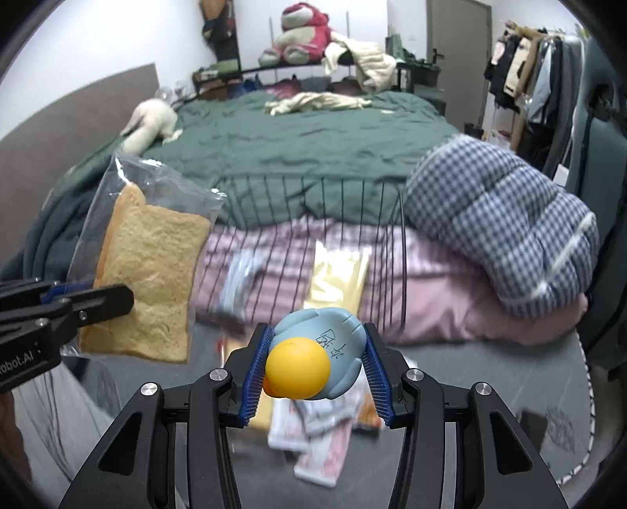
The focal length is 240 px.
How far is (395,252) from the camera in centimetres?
38.4

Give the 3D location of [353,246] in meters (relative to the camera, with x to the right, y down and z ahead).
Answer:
(0.067, -0.031, 0.412)

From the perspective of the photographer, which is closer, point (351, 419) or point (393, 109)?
point (351, 419)

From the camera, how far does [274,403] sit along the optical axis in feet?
0.792

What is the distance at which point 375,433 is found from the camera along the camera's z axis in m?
0.252

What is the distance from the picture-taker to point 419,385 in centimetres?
6.7

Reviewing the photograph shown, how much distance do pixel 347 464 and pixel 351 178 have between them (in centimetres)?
50.1

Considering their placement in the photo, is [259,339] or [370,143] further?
[370,143]

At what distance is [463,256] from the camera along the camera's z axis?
1.191 ft

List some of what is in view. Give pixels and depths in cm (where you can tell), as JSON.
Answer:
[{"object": "checked blue pillow", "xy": [497, 231], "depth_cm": 27.7}, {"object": "black wire basket", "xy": [352, 235]}, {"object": "yellow packet", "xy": [337, 274], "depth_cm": 35.7}, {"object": "pale packet", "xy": [239, 278], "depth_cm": 35.4}]

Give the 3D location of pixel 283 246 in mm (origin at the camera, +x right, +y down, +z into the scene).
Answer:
(-55, -31, 422)

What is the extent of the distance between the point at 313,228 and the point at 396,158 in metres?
0.358

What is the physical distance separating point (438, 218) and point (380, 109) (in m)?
1.081

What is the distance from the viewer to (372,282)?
378 mm

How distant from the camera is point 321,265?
36.9 cm

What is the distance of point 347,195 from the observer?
0.448 m

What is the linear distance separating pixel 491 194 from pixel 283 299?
370 millimetres

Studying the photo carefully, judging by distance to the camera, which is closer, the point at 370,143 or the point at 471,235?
the point at 471,235
